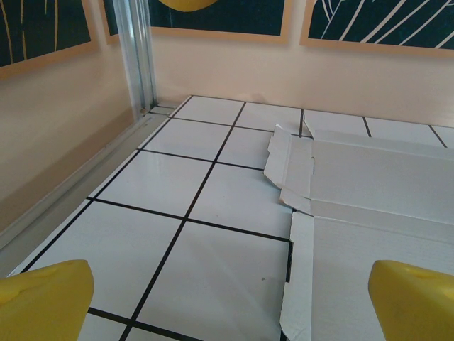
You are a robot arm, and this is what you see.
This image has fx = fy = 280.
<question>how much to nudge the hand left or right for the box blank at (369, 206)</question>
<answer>Probably 145 mm to the right.</answer>
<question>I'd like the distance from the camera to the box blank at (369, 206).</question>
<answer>Roughly 286 mm.</answer>
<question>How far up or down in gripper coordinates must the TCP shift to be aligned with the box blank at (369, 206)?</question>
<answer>Move 86 mm down.</answer>
